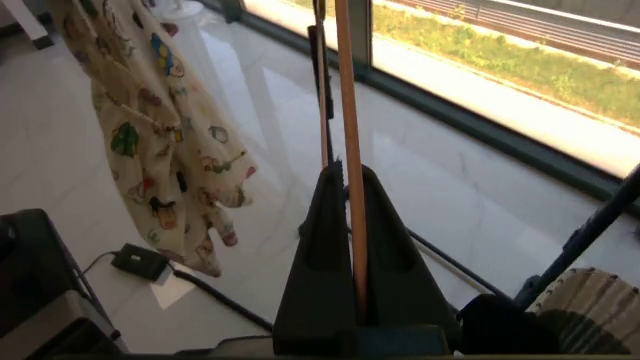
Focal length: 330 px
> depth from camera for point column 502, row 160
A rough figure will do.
125 centimetres
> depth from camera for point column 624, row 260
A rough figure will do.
98 centimetres
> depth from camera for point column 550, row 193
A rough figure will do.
113 centimetres
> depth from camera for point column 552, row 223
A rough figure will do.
108 centimetres
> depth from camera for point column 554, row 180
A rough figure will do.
114 centimetres
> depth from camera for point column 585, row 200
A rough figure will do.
108 centimetres
